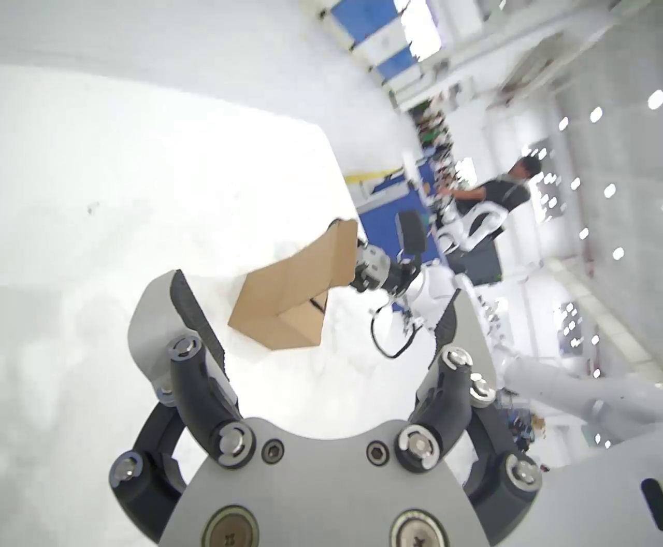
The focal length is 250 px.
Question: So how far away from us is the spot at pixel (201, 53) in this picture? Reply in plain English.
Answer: About 1.31 m from the camera.

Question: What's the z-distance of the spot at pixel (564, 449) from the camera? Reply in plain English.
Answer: Maybe 5.06 m.

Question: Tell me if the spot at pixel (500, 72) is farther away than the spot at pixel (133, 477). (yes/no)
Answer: Yes

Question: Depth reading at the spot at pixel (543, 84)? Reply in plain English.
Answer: It's about 5.46 m away.

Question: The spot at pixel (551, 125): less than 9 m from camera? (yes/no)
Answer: Yes

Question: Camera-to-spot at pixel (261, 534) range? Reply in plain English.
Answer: Maybe 0.04 m.

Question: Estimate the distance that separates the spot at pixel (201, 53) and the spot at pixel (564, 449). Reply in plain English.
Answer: My estimate is 8.86 m.

